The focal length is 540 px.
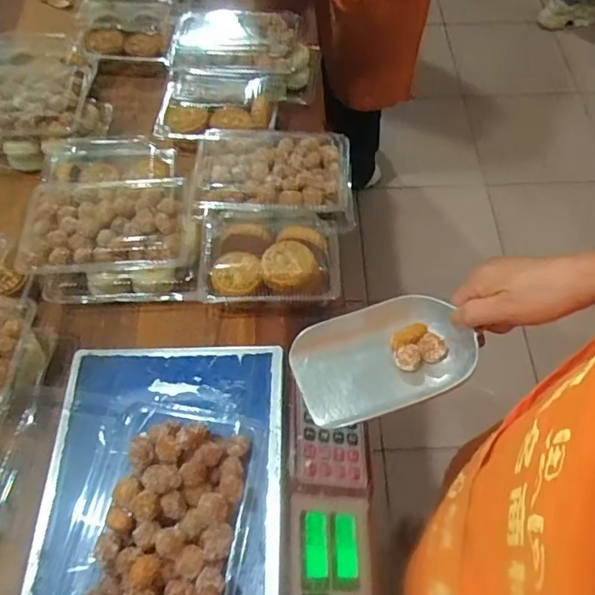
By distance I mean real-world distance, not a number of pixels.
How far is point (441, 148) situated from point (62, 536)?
1503mm

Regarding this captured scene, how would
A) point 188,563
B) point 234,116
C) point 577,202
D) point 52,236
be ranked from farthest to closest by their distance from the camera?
point 577,202, point 234,116, point 52,236, point 188,563

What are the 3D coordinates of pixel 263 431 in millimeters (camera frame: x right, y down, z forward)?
(-33, 131, 529)

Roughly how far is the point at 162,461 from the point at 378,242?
119.7 centimetres

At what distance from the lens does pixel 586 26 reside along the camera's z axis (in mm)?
1823

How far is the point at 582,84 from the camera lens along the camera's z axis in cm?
177.4

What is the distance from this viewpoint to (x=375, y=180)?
1632 millimetres

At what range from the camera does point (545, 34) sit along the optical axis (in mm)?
1851

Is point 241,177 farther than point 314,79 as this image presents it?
No

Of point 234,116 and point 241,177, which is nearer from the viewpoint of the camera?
point 241,177

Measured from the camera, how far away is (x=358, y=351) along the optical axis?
1.628 feet

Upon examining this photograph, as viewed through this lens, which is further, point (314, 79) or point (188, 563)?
point (314, 79)

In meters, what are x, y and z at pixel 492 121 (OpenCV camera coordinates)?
(0.626, -0.566, 1.739)

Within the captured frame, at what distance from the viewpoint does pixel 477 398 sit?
1.332 metres

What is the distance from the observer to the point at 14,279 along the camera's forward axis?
0.682 m

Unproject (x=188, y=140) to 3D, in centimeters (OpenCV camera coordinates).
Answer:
(-17.0, -24.5, 84.4)

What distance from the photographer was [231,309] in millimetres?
726

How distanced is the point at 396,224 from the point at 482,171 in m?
0.316

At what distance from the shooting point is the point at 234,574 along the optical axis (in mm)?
479

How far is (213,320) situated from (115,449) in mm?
233

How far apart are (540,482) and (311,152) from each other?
1.878 feet

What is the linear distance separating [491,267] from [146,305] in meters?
0.452

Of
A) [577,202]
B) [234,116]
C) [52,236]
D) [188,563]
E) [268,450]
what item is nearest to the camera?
[188,563]
